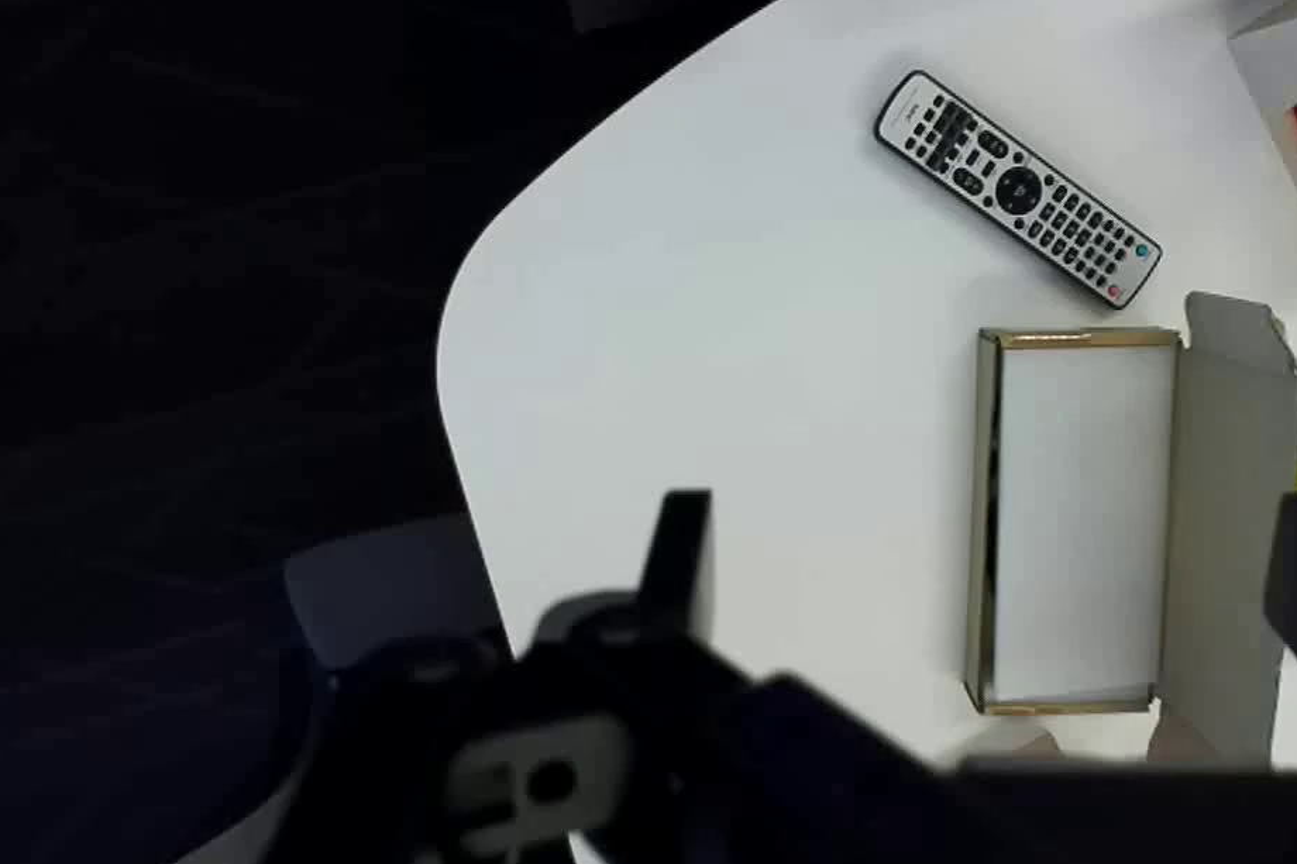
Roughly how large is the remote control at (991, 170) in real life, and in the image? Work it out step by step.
True span ~ 20.5 cm
Edges: (889, 97), (1146, 280)
Apparent span = sqrt((1146 - 889)**2 + (280 - 97)**2) = 315 px
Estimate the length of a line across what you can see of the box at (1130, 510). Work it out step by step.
True span ~ 26.0 cm
Edges: (1117, 708), (1143, 329)
Apparent span = sqrt((1143 - 1117)**2 + (708 - 329)**2) = 380 px
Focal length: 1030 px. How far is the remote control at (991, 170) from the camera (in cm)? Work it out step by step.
Distance = focal length * true span / apparent span = 1030 * 20.5 / 315 = 67.0 cm
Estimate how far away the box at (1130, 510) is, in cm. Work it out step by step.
Distance = focal length * true span / apparent span = 1030 * 26.0 / 380 = 70.5 cm
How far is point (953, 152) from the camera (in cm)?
65.3
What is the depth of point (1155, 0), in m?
0.666
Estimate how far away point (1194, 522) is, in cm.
64.7
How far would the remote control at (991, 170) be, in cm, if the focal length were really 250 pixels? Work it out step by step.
Distance = focal length * true span / apparent span = 250 * 20.5 / 315 = 16.3 cm
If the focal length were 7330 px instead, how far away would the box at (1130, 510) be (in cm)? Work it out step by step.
Distance = focal length * true span / apparent span = 7330 * 26.0 / 380 = 501.5 cm
